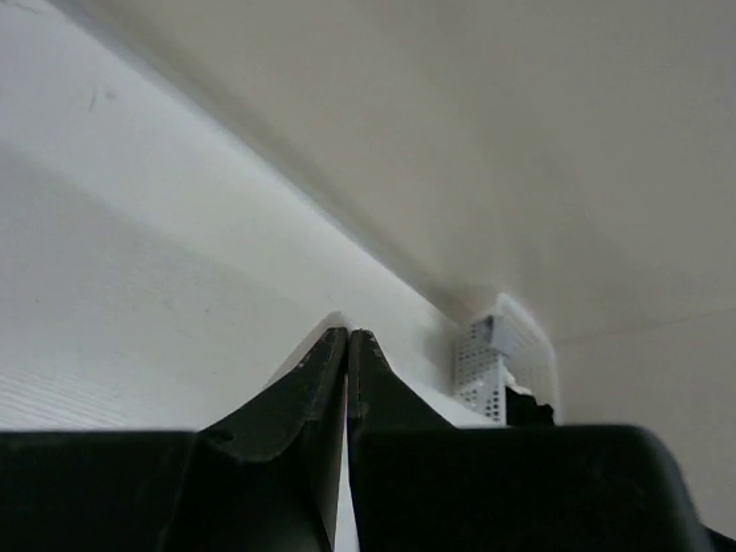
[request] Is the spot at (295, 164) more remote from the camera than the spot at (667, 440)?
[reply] No
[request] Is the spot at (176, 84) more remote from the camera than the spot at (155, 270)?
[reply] Yes
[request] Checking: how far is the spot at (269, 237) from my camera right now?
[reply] 60.1 cm
